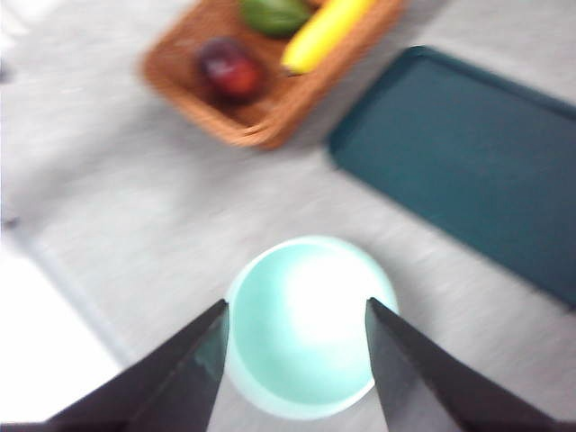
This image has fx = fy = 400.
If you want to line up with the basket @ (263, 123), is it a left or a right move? left
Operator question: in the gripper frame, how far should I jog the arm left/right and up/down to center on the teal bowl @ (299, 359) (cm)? right: 0.3, down: 15.1
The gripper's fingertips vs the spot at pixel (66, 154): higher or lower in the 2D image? lower
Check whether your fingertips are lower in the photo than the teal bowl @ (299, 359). no
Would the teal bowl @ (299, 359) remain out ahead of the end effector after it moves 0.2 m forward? no
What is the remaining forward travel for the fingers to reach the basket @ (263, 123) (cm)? 24.8
